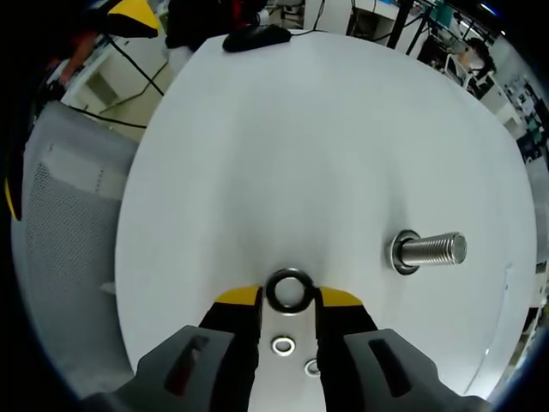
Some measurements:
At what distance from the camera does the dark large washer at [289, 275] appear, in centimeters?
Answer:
~12.5 cm
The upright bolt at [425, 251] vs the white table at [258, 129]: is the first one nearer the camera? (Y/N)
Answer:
Y
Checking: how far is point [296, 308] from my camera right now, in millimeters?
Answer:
~119 mm
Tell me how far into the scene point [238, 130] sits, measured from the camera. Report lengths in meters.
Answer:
~0.155 m
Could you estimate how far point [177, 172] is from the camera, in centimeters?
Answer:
~14.8 cm
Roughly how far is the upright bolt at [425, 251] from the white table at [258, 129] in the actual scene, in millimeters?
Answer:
~164 mm
